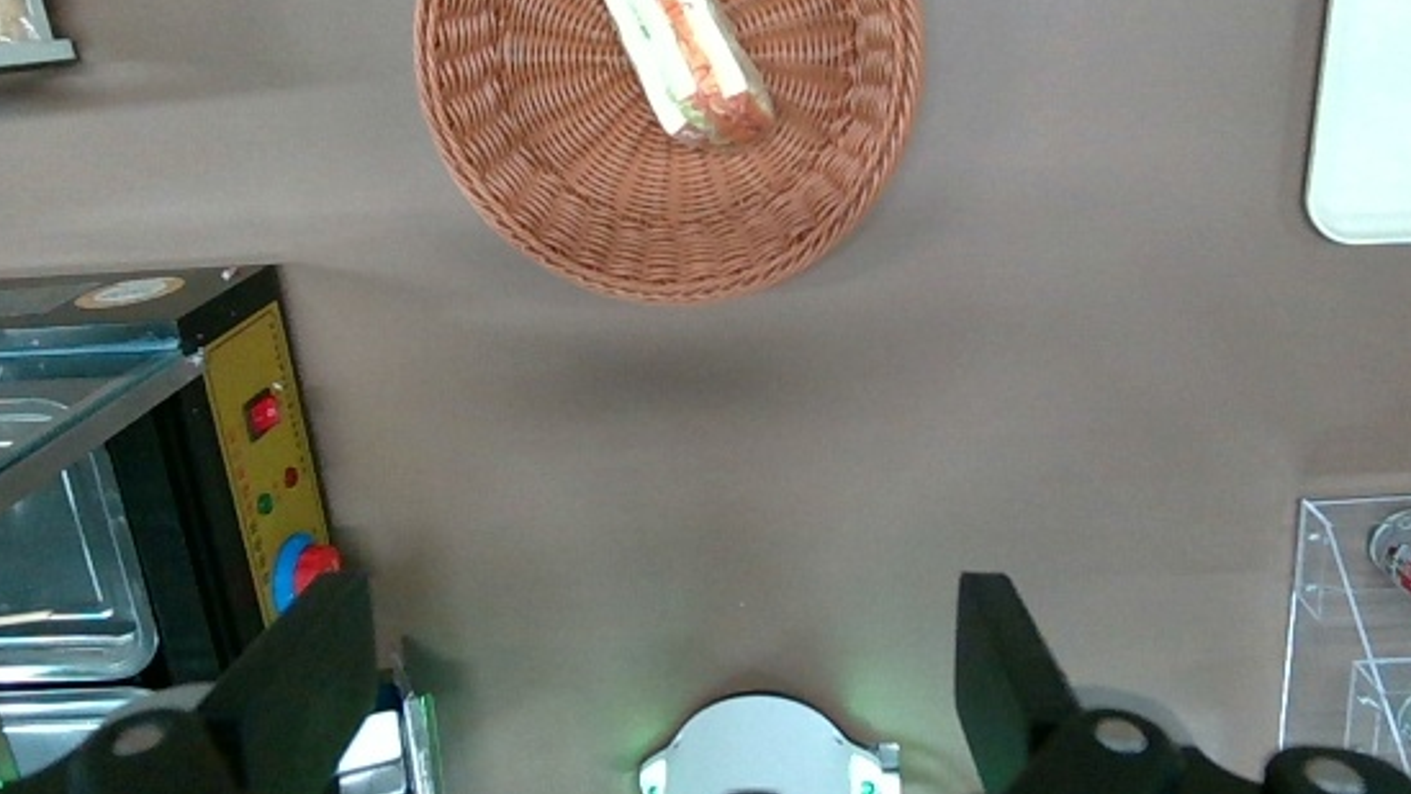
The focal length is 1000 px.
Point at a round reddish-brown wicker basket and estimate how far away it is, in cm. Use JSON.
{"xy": [512, 132], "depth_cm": 62.5}
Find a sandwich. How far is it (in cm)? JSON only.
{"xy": [682, 26], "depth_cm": 52.1}
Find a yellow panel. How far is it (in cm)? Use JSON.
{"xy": [260, 468], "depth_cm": 63.9}
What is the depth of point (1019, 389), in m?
0.68
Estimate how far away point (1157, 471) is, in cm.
69.3
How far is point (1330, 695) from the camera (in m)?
0.74
